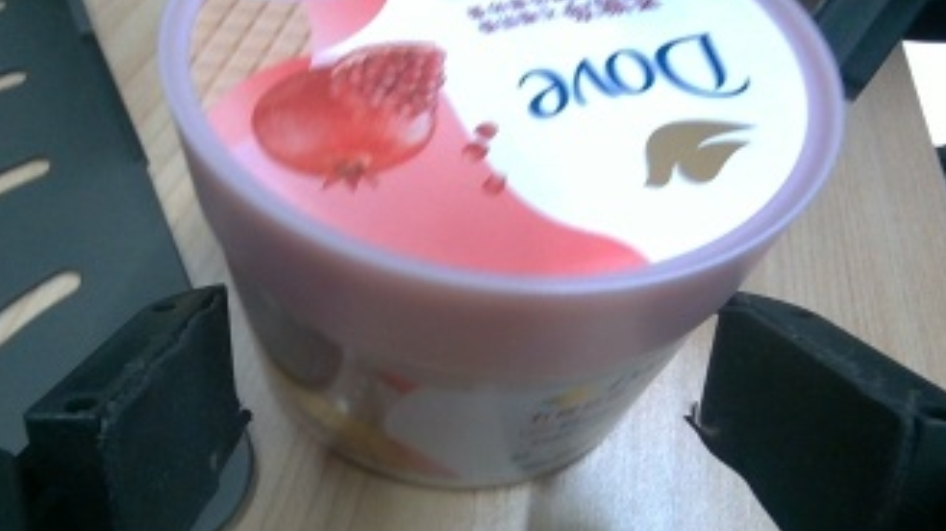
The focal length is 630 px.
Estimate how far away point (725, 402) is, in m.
0.084
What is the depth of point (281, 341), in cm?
9.0
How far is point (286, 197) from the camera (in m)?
0.073
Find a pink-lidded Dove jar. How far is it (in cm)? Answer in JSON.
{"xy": [511, 145], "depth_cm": 7.9}
